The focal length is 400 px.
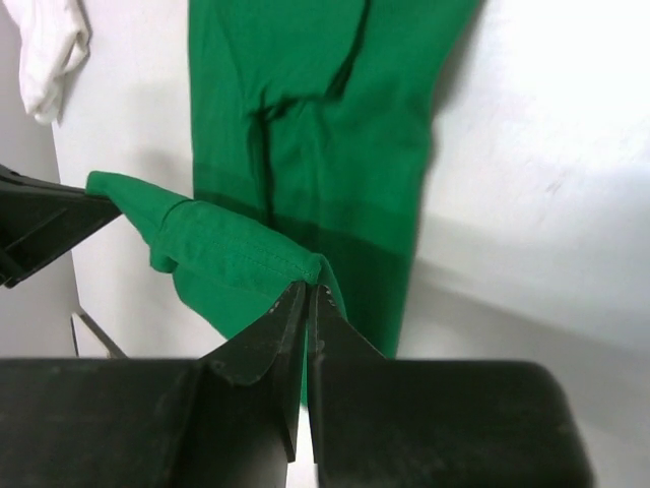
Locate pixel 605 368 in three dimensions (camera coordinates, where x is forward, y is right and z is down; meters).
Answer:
(0.162, 0.116, 0.049)

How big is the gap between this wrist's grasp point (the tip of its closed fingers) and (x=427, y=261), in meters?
0.087

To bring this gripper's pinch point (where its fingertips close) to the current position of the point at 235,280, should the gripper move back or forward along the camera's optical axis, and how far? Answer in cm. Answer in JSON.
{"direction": "forward", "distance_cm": 4.1}

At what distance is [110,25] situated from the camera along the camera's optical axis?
1.382ft

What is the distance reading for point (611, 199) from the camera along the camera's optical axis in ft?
0.490

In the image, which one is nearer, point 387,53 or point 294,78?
point 387,53

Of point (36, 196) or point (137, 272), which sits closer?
point (36, 196)

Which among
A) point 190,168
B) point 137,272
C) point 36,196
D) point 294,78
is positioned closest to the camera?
point 294,78

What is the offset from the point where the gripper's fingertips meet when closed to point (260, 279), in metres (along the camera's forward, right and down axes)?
(0.028, -0.023, -0.004)

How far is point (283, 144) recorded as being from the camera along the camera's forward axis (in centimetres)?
25.7

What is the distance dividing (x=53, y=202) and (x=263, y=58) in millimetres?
196

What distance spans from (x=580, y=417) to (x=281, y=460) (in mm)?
154

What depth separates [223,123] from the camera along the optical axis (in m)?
0.292

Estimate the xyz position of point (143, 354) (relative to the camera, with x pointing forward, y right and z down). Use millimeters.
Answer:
(571, -262, 150)

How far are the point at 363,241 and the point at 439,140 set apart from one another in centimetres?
6.9

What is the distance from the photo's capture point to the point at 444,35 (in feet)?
0.557

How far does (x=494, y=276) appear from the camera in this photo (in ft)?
0.615

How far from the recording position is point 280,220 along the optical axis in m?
0.277

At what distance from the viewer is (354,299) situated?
9.41 inches

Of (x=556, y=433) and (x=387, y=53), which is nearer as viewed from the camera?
(x=556, y=433)

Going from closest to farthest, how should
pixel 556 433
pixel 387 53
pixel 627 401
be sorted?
pixel 556 433, pixel 627 401, pixel 387 53

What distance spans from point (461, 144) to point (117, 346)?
0.660 metres

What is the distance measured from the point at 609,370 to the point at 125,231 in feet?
1.714

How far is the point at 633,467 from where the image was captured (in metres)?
0.163

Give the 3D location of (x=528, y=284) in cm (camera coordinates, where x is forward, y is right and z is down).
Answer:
(17.7, 9.1, 1.5)

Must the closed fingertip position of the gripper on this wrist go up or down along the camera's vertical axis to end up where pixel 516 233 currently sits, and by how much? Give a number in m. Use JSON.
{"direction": "up", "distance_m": 0.024}

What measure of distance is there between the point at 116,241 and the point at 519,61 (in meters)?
0.542
